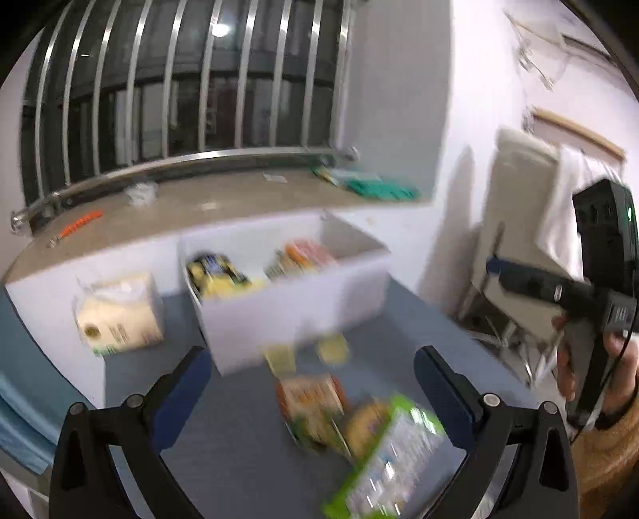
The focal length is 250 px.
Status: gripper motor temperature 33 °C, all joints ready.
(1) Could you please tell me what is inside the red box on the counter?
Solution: The box is actually white, and it holds a few colourful packets.
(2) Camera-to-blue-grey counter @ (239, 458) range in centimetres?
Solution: 19.6 centimetres
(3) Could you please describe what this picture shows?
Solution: A gripper's two dark jaws reach towards a blue-grey surface with a white box and colourful packets, below a curved window with metal bars, while a hand holds a black device on the right.
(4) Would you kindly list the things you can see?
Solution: White box, snack packets, tissue pack, barred window, orange-handled tool, chair, hand-held device, gripper jaws
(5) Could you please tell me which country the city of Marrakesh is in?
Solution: Marrakesh is in Morocco.
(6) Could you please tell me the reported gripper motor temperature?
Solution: The reported gripper motor temperature is 33 °C.
